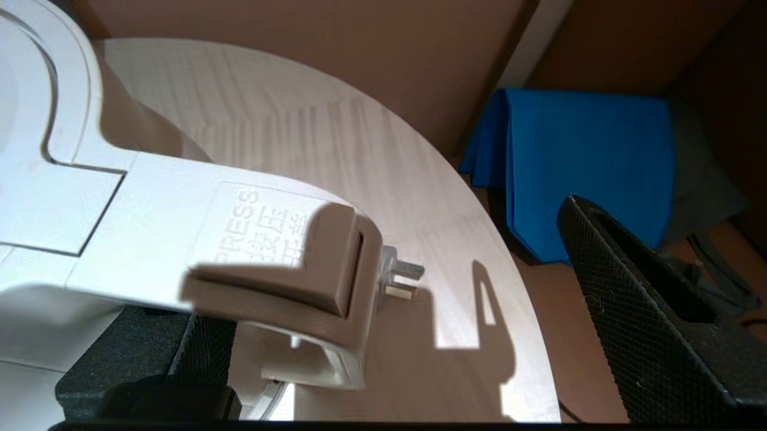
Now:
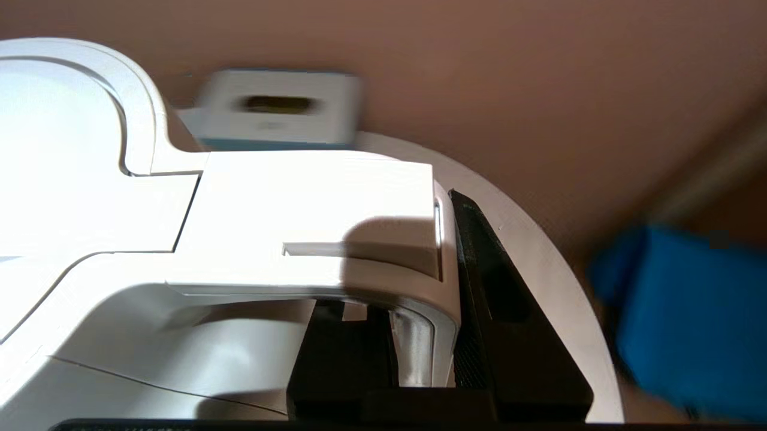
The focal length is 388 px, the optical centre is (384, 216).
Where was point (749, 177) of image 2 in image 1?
[582, 2]
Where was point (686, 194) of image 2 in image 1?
[530, 43]
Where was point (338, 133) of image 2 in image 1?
out of view
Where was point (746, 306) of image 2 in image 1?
[608, 144]
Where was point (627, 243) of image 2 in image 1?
[489, 114]
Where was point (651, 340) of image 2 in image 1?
[535, 206]
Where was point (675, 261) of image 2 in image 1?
[537, 116]
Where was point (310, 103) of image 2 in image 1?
out of view
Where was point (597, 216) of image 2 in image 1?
[453, 97]
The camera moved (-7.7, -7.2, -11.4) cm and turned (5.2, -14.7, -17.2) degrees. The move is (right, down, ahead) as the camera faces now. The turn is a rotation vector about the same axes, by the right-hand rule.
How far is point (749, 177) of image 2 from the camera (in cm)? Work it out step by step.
In image 1: (582, 2)
Lens distortion: small
Without the rotation = (582, 2) rotated by (-5.2, 14.7, 17.2) degrees = (780, 100)
Disparity in y = 100 - 177 = -77 px
Pixels from centre = 100 - 216 = -116 px
Depth = (focal length × move down - pixels from centre × move ahead) / disparity = (388 × (-7.2) - (-116) × (-11.4)) / (-77) = (-2793.6 - 1322.4) / (-77) = -4116 / (-77) = 53.5 cm
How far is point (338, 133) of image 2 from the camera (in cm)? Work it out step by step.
In image 1: out of view, so can't triangulate
Depth ≈ 40.2 cm
